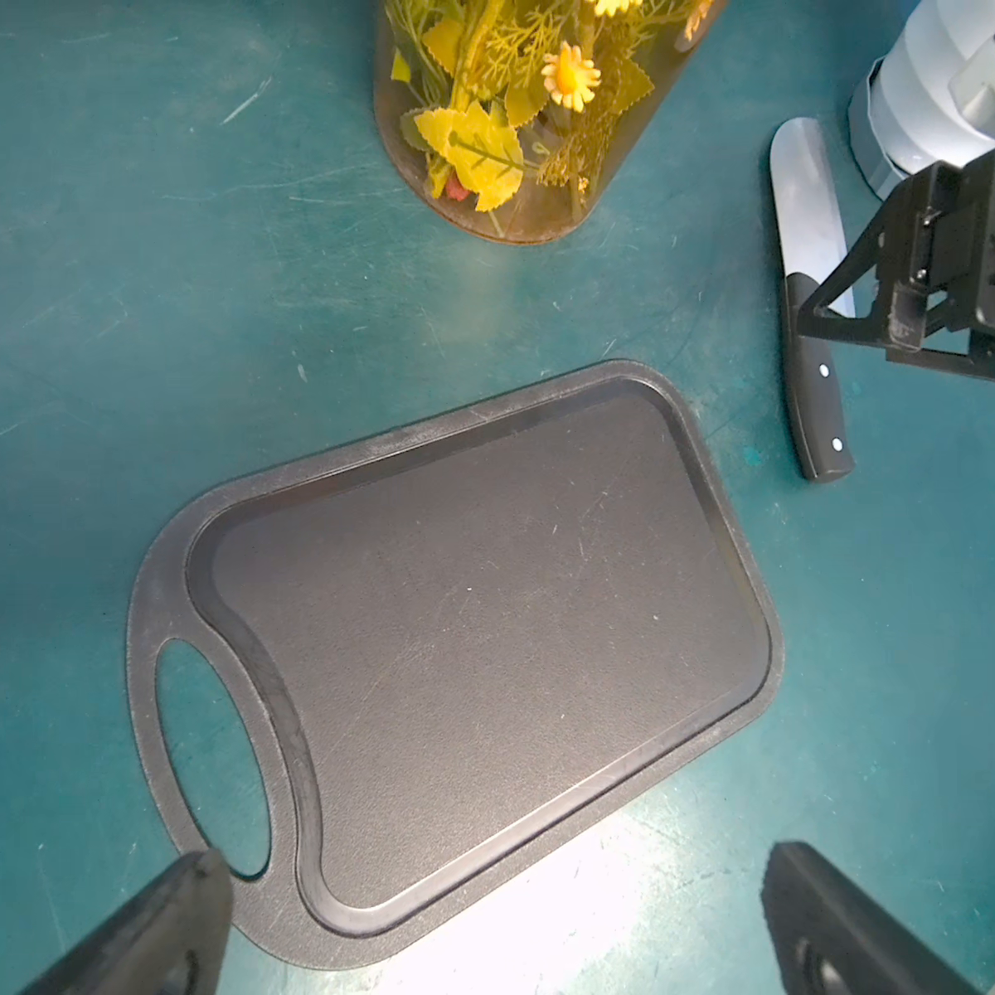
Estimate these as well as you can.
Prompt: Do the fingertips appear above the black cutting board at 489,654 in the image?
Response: No.

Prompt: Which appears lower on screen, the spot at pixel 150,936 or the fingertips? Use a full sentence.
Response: In the 2D image, the spot at pixel 150,936 appears lower than the fingertips.

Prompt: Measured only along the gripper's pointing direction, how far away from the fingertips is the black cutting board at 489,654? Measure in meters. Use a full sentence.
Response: Along the gripper's pointing direction, the black cutting board at 489,654 lies ahead of the fingertips by 0.151 m.

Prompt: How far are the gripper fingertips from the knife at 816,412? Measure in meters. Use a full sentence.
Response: The gap from the gripper tips to the knife at 816,412 is around 0.326 m.

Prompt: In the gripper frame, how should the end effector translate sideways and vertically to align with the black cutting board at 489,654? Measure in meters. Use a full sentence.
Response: The gripper should go 0.007 m to the left and 0.089 m down.

